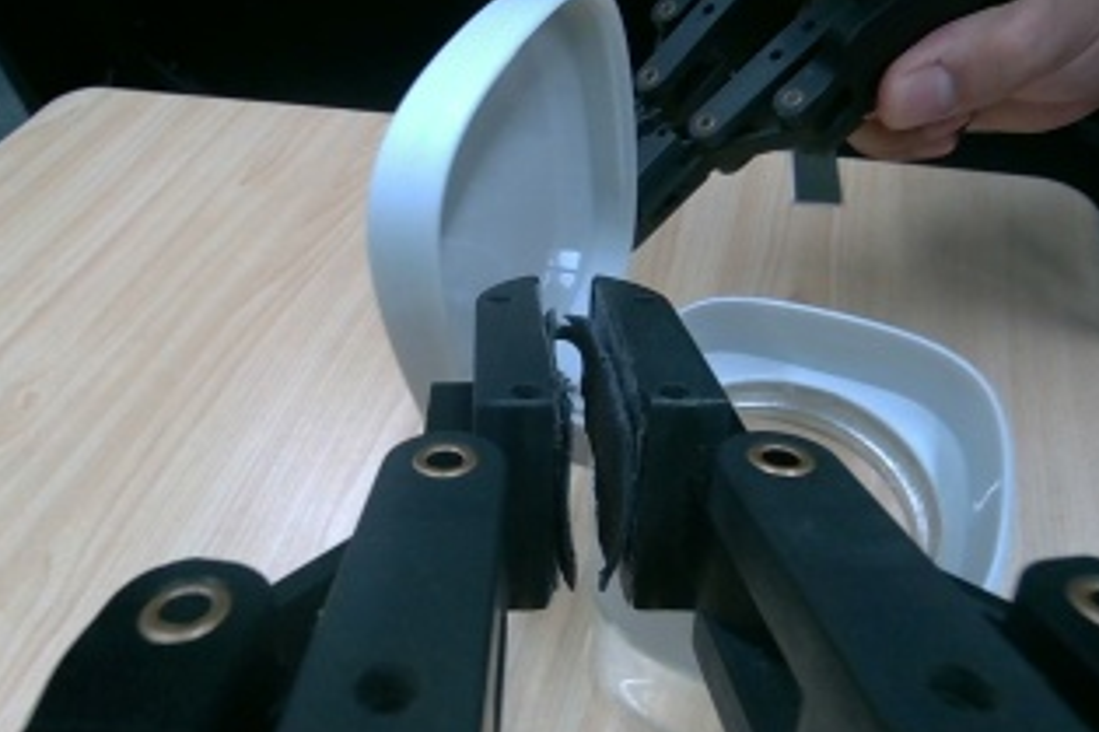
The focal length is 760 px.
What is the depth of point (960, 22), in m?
0.186
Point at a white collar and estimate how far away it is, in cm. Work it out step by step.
Position in the image: (890, 369)
Edge pixels: (727, 298), (1014, 506)
Apparent size = sqrt((1014 - 727)^2 + (506 - 298)^2) = 354 px
Actual size ≈ 12.3 cm
Distance = focal length * actual size / apparent size = 760 * 12.3 / 354 = 26.4 cm
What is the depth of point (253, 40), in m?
0.994
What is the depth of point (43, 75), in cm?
108.7
